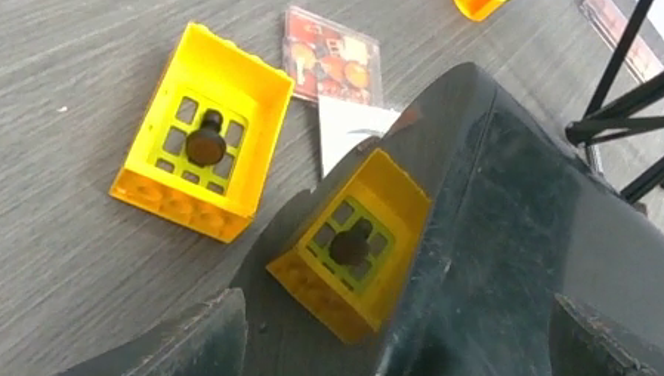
is the spot at x=253, y=11 nearer to camera compared to the spot at x=85, y=350
No
is the spot at x=62, y=117 nearer to camera compared to the spot at x=206, y=333
No
is the spot at x=55, y=283 nearer to camera compared to the spot at x=614, y=31
Yes
Camera distance of the spot at x=268, y=99 in inches? Just the number.
15.1
What is the direct line distance between the spot at x=85, y=350 and the spot at x=614, y=31 in inches? Just the number.
24.9
Tell me how far it is between the spot at x=206, y=333 and the spot at x=55, y=283. Measure in inches. Just the number.
7.9
Can you measure the spot at x=268, y=99 to the spot at x=62, y=117 in inches? Just the number.
4.3
